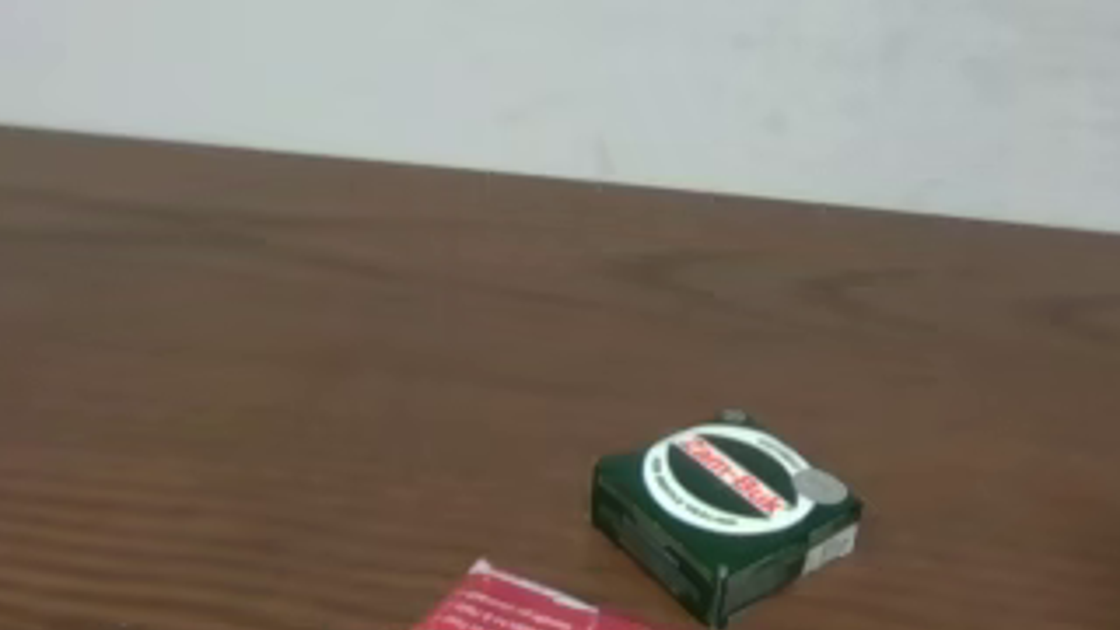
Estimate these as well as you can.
**the dark green Zam-Buk ointment box, width
Options: 4.4 centimetres | 3.1 centimetres | 8.7 centimetres | 6.2 centimetres**
6.2 centimetres

**Report the depth value at the dark green Zam-Buk ointment box.
Options: 14.3 centimetres | 34.8 centimetres | 22.3 centimetres**
34.8 centimetres

